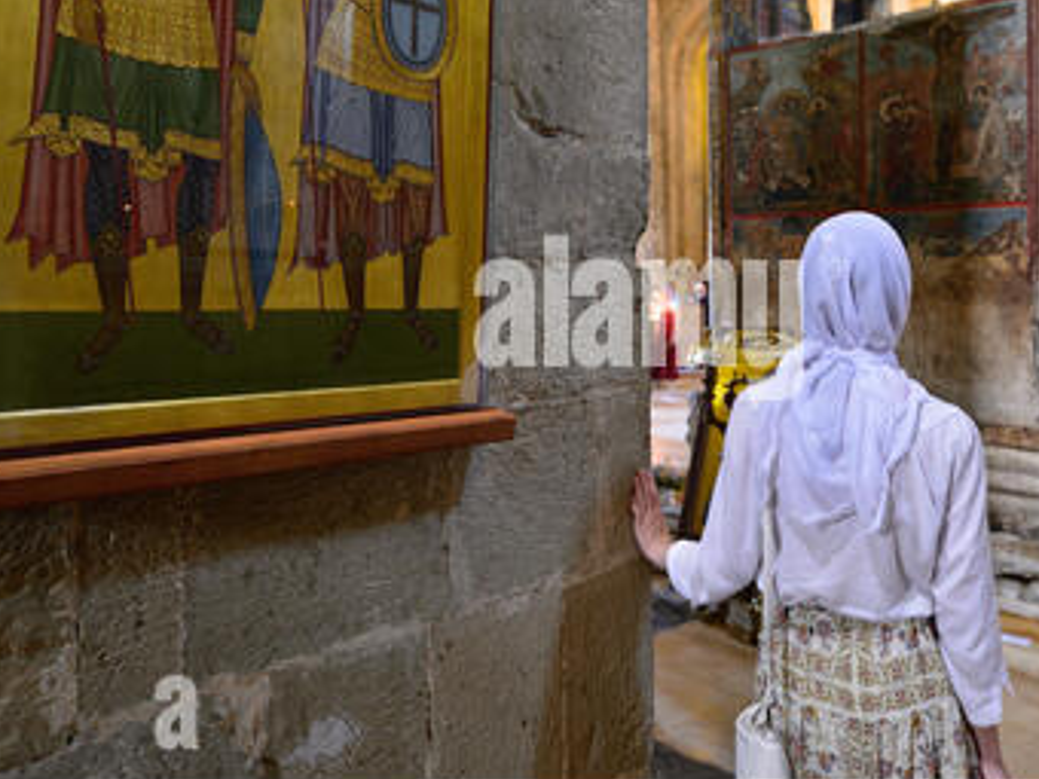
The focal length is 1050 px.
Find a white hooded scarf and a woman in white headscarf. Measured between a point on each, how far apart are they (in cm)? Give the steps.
White hooded scarf: pixel (848, 374), depth ≈ 174.6 cm
Woman in white headscarf: pixel (860, 539), depth ≈ 168.6 cm
Offset across the image ≈ 26.5 cm
Depth offset = 174.6 - 168.6 = 6.0 cm
Straight-line distance = sqrt(offset across the image^2 + depth offset^2) = sqrt(26.5^2 + 6.0^2) = 27.2 cm
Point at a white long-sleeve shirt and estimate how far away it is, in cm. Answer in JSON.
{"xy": [857, 557], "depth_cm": 169.0}
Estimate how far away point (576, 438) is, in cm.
190.5
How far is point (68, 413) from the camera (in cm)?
127.5
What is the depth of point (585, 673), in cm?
192.2
